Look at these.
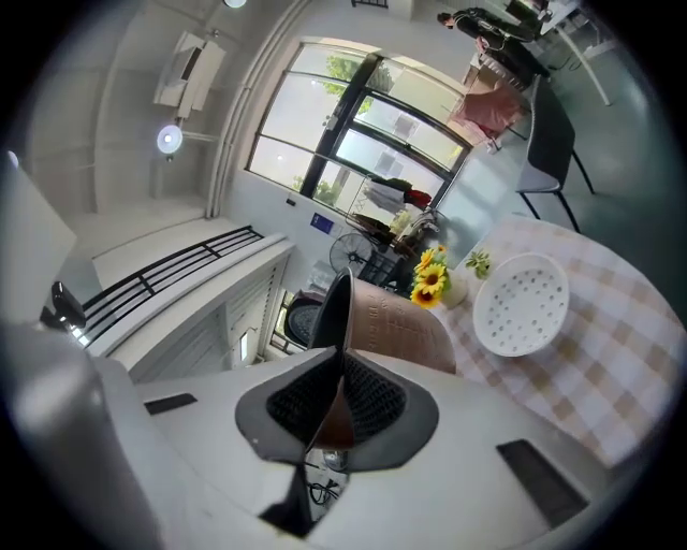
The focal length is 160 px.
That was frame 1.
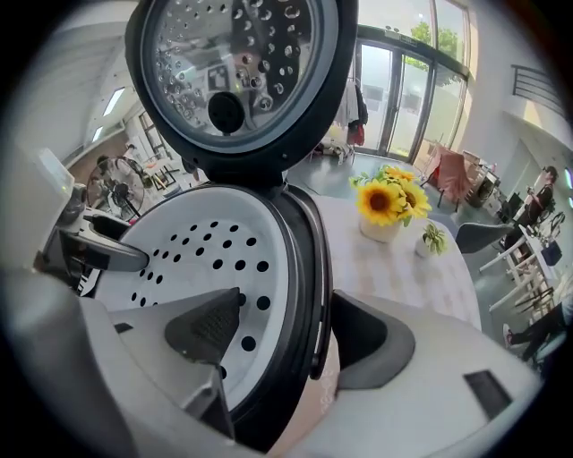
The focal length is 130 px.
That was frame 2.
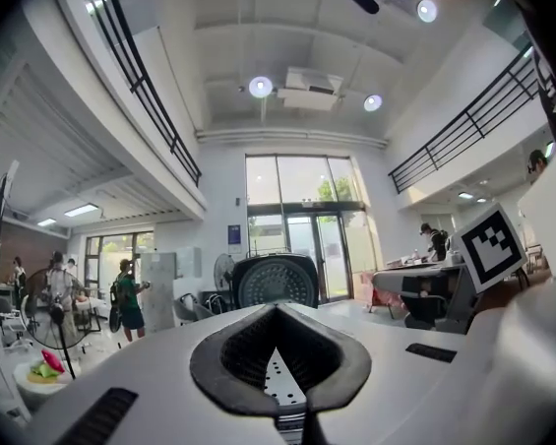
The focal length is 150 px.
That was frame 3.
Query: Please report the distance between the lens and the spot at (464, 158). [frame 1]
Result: 7.6 ft
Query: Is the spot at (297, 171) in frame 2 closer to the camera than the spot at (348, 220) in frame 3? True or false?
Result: true
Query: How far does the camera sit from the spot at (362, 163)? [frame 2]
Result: 7.4 ft
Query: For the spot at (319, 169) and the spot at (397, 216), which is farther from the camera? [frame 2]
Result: the spot at (319, 169)
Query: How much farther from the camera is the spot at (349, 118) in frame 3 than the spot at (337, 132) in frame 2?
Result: 7.1 ft
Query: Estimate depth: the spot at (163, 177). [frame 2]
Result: 10.2 ft
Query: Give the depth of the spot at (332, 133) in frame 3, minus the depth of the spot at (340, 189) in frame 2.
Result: 7.8 ft
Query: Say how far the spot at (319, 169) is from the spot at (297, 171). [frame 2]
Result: 1.2 ft
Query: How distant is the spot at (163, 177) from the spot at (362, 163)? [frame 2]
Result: 17.1 ft
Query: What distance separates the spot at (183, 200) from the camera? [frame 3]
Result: 7.7 ft
